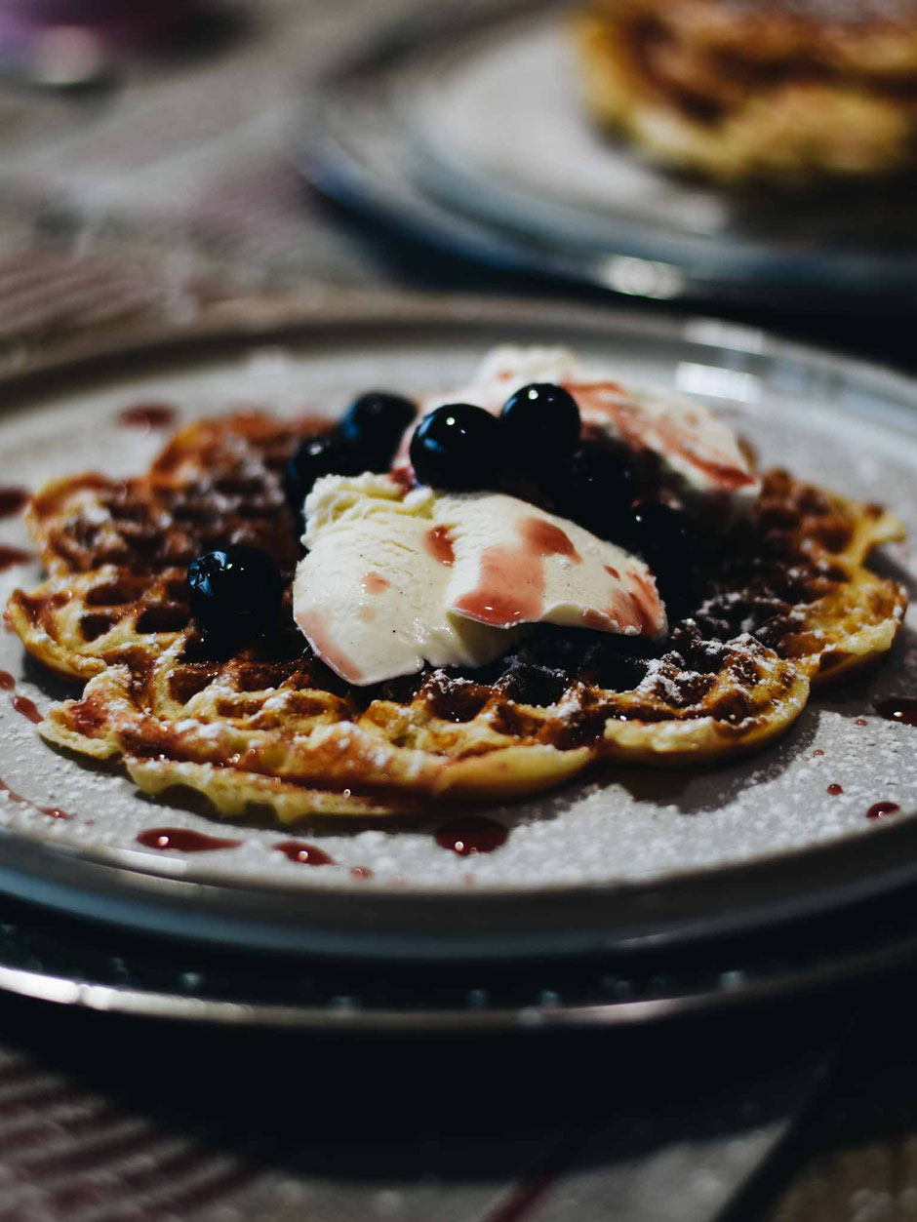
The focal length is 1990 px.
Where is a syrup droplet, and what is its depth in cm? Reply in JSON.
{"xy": [183, 840], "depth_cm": 31.3}
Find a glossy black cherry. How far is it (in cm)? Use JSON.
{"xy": [235, 593], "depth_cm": 34.7}
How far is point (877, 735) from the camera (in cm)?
33.8
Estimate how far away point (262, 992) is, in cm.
28.3
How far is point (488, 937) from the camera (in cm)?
28.4
